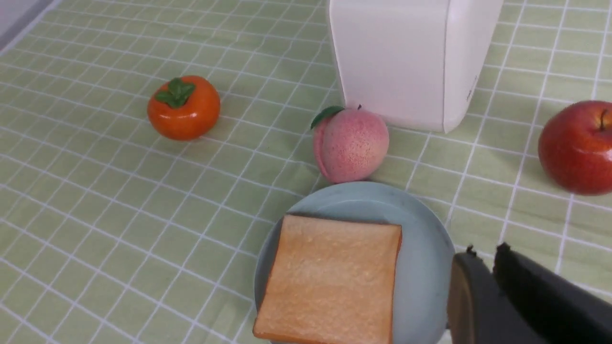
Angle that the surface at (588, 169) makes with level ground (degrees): 70
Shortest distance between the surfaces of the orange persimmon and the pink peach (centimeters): 16
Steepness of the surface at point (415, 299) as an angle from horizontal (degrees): 1
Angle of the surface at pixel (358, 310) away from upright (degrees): 85
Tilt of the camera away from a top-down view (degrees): 39
